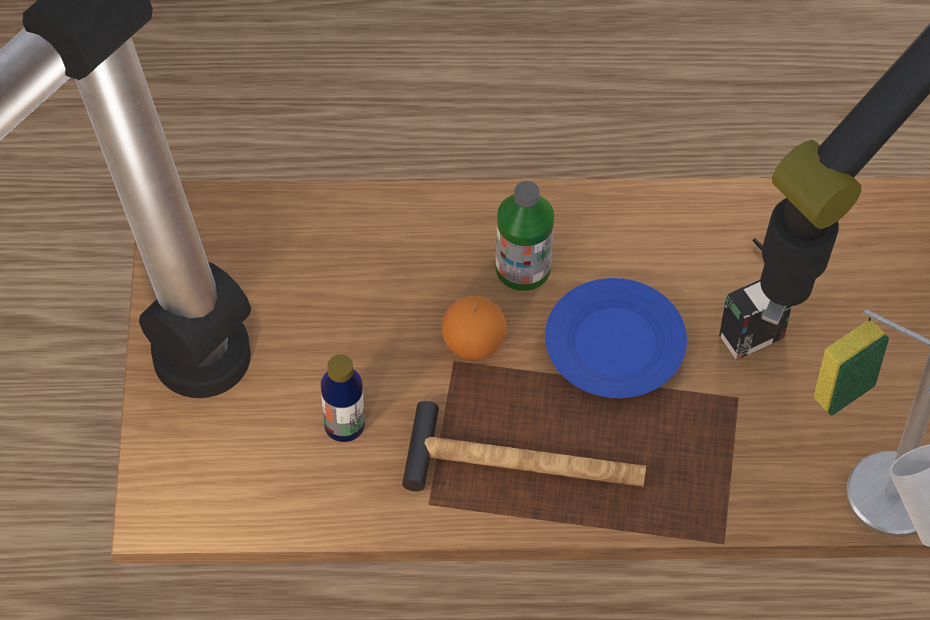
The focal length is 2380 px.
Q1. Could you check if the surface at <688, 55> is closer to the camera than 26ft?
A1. yes

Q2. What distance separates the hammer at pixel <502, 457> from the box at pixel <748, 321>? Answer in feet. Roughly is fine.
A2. roughly 1ft

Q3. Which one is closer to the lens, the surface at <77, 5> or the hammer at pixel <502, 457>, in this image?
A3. the surface at <77, 5>

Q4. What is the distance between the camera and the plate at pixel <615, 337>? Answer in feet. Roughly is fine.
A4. roughly 10ft

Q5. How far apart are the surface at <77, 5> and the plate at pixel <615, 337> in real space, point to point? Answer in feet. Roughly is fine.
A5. roughly 3ft

